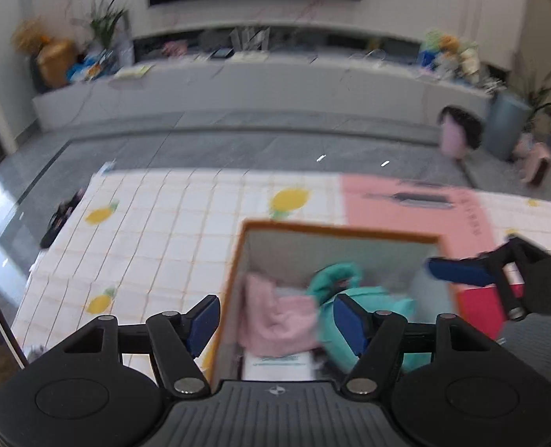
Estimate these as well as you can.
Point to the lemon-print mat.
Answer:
157,236
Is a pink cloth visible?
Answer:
yes
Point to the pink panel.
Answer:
413,207
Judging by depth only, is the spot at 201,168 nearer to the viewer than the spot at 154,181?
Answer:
no
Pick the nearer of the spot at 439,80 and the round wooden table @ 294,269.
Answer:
I can't spot any round wooden table.
